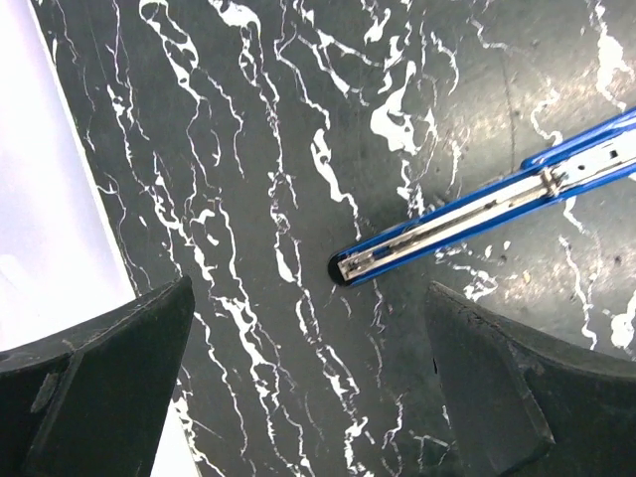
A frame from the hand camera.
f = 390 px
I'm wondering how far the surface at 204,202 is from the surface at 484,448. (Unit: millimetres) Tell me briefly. Roughly 267 mm.
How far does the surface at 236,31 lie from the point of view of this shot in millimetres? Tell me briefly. The camera is 285 mm from the surface at 236,31.
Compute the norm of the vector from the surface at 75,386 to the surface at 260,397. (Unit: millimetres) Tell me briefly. approx 270 mm
